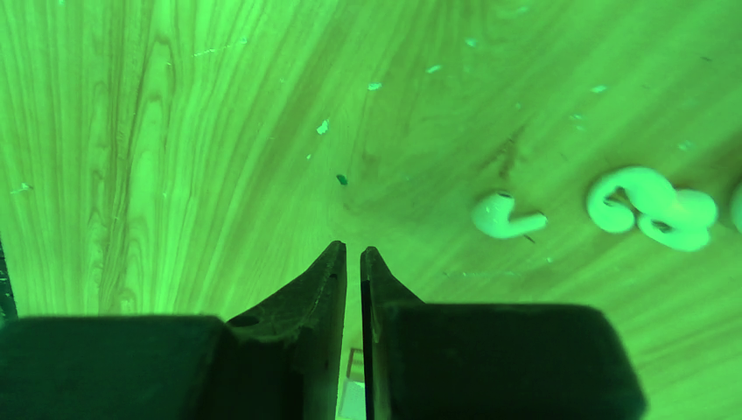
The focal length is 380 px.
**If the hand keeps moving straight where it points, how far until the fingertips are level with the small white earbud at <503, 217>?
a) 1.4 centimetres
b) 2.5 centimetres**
a

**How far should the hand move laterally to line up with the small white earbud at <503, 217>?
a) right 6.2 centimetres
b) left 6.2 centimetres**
a

